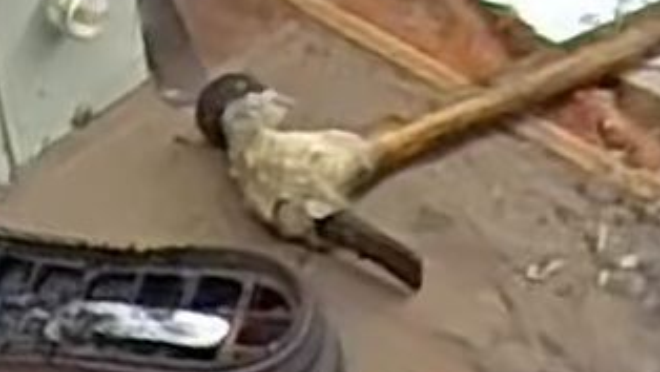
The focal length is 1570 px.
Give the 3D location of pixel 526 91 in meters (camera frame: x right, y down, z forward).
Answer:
(0.087, -0.042, 0.698)

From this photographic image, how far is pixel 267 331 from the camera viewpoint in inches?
22.87

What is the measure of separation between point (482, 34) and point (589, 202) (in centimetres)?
12.9

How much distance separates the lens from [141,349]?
1.879 feet

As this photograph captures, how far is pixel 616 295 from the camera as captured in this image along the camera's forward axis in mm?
628

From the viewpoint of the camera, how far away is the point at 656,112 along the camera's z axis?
0.704 metres

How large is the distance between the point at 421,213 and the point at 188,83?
14.0 cm

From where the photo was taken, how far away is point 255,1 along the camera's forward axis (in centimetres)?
80.1

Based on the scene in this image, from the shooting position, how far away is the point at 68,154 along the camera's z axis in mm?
714

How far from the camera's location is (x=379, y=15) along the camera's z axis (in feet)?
2.514

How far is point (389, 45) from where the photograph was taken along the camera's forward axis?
75.7 centimetres

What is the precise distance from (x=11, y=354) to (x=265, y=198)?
13.1 centimetres

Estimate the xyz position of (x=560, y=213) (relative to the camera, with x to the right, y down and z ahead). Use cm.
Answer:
(9.6, 1.1, 66.4)

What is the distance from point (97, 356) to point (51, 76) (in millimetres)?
175

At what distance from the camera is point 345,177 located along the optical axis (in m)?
0.659

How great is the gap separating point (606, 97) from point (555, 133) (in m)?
0.030

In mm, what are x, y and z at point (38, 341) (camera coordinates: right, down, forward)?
(-109, 58, 586)

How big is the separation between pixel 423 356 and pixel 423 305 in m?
0.028
